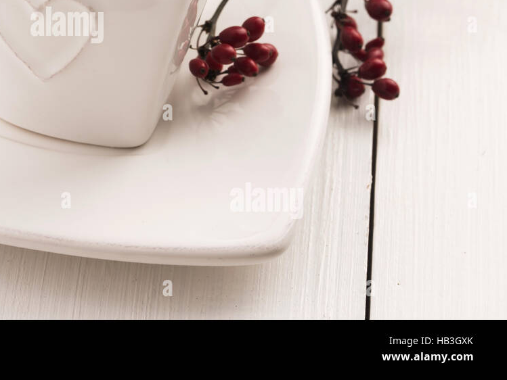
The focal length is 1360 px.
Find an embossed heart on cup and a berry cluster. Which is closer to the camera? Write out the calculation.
Embossed heart on cup: at (40, 30), depth: about 32.4 cm
Berry cluster: at (233, 55), depth: about 36.2 cm
Comparison: 32.4 < 36.2
Closer: embossed heart on cup
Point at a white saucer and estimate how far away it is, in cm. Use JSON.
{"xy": [9, 178], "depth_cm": 34.9}
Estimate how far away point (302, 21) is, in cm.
38.1
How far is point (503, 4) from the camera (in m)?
0.419
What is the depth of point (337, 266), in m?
0.360
